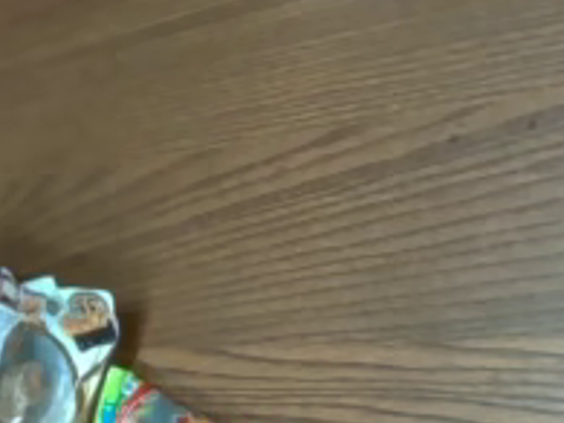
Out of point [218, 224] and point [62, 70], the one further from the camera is point [62, 70].
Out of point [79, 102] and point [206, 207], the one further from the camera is point [79, 102].
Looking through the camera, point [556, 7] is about 47.0cm away.
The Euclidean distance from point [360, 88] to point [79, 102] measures 22.0cm.
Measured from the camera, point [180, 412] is 51.1cm away.
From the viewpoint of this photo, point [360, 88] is 52.3cm away.
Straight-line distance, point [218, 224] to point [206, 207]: 1.6cm.
